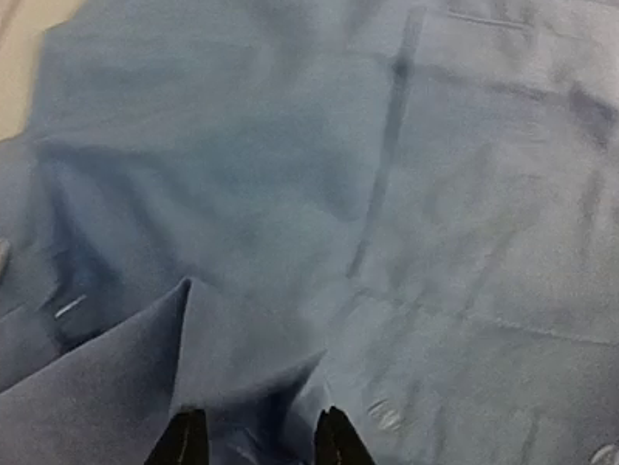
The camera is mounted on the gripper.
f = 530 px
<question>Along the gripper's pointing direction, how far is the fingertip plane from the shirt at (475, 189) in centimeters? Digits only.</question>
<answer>10.8</answer>
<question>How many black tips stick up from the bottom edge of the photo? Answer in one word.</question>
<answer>Two</answer>
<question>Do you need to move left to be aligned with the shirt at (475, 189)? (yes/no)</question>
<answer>no</answer>
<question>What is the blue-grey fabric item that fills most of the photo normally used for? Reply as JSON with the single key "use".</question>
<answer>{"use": "wearing on the upper body"}</answer>
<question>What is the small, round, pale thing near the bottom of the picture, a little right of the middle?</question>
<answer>A button</answer>
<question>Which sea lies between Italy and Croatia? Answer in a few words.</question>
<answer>The Adriatic Sea</answer>
